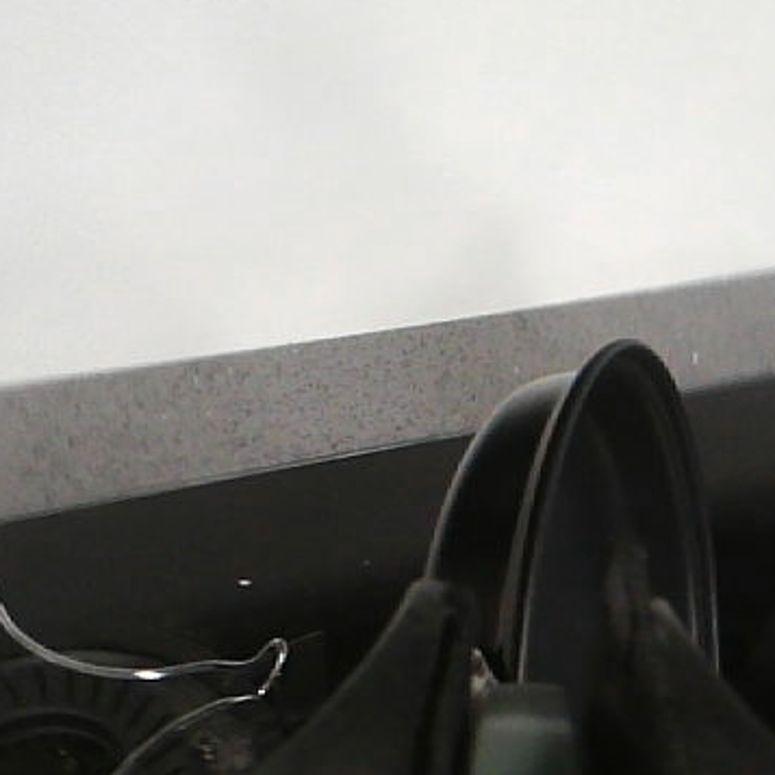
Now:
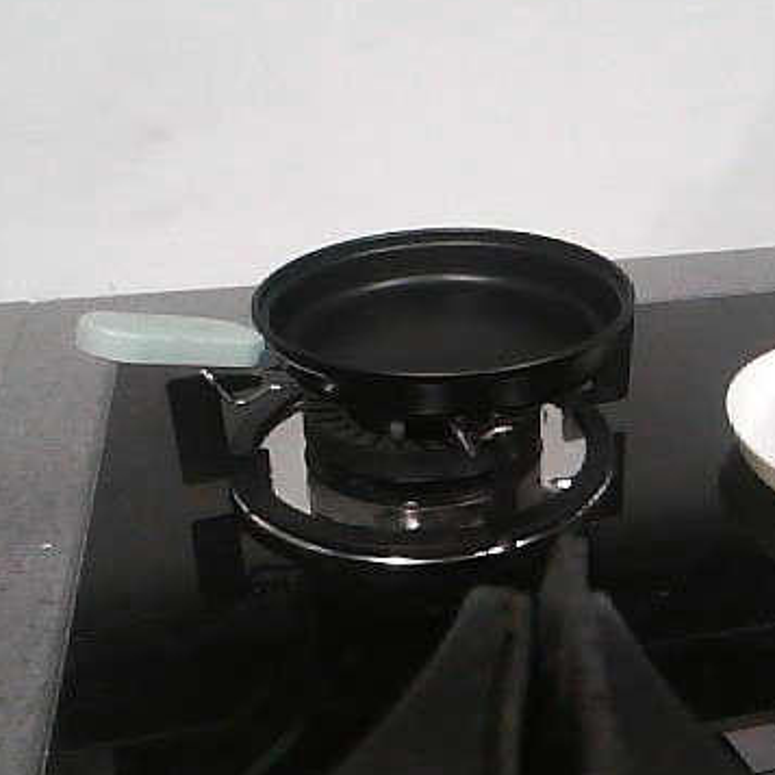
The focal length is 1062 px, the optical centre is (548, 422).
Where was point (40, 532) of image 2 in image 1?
out of view
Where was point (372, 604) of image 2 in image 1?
out of view
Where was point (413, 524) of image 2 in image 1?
out of view
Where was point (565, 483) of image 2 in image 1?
out of view
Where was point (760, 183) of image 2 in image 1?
[543, 243]
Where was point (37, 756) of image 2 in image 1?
out of view
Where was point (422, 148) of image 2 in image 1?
[83, 233]
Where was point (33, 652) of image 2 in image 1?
out of view
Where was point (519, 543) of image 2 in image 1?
out of view
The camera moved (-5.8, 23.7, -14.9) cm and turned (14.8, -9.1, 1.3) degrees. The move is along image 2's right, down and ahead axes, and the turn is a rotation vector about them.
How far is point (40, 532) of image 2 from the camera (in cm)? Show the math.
Same point in image 1: out of view, so can't triangulate
Depth by eye ≈ 45.5 cm
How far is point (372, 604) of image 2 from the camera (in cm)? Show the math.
Same point in image 1: out of view, so can't triangulate
Depth by eye ≈ 40.7 cm
